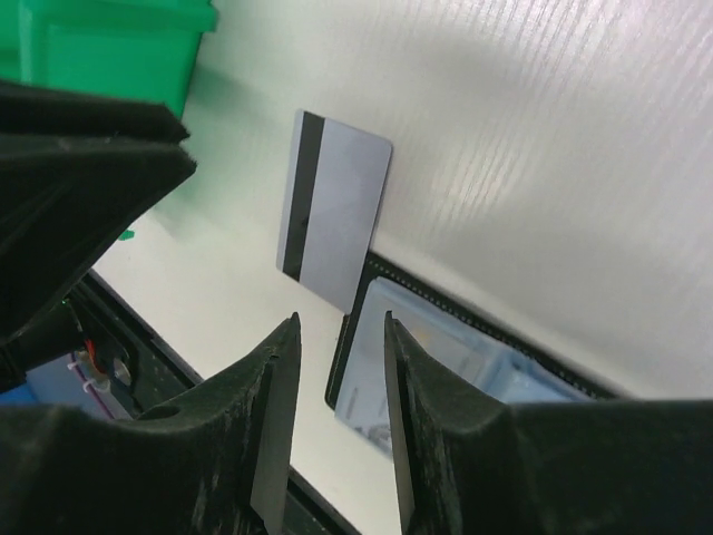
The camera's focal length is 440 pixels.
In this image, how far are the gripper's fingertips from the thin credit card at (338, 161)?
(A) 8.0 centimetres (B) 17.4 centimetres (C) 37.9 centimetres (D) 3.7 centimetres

(A)

